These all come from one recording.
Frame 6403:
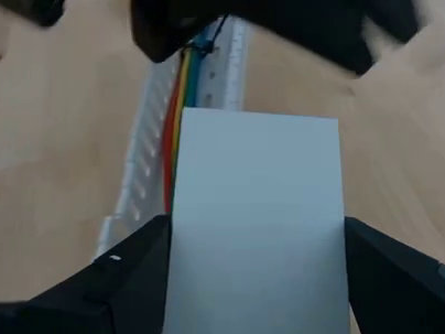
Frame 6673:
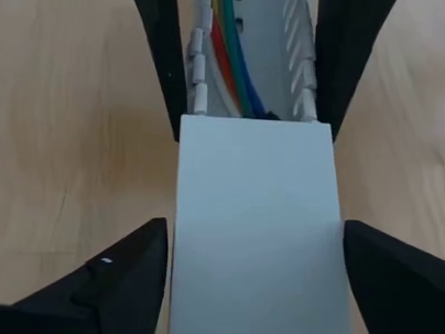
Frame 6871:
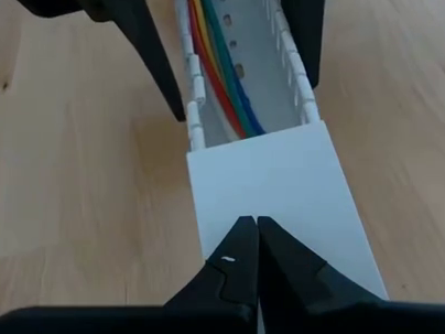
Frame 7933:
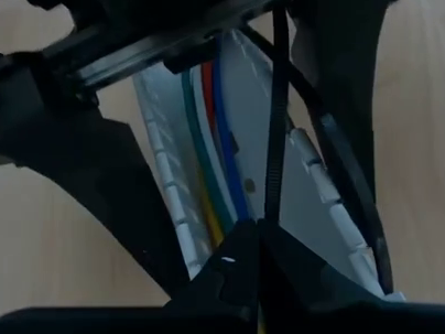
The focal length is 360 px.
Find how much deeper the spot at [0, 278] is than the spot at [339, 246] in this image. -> By about 0.079 metres.
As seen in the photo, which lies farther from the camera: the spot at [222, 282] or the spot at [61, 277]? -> The spot at [61, 277] is farther.
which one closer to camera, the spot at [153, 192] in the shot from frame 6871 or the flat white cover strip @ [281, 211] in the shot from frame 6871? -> Looks like the flat white cover strip @ [281, 211] in the shot from frame 6871.
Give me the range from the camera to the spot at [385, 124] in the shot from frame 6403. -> 0.207 metres, roughly.
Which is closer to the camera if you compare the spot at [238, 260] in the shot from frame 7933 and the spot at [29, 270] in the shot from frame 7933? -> The spot at [238, 260] in the shot from frame 7933, by the look of it.
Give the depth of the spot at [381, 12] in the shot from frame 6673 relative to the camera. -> Close to 0.130 metres.
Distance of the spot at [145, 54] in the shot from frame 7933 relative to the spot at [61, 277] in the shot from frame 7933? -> About 0.121 metres.
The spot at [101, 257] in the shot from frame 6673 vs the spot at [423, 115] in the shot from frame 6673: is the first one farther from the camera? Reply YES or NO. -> NO.
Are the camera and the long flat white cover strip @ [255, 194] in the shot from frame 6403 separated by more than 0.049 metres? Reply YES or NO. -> YES.
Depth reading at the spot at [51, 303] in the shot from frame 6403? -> Looks like 0.058 metres.
